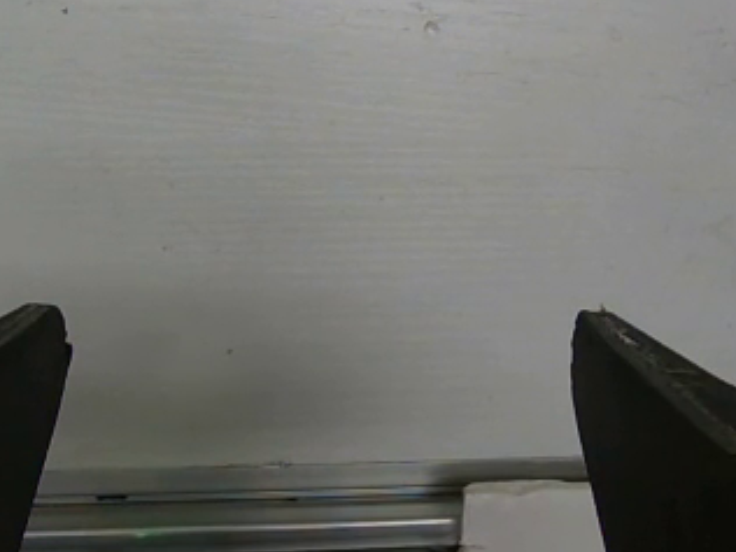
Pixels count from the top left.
(1) does the metal rail at pixel (248, 511) sit further than 6 in away from the lens
Solution: yep
(2) Depth estimate for the surface at (602, 215), please.
Solution: 10.8 in
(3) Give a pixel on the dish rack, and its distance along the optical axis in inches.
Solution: This photo doesn't show any dish rack.
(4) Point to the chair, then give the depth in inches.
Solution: This image doesn't seem to have a chair in it.
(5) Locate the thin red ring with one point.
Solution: I can't see the thin red ring here.
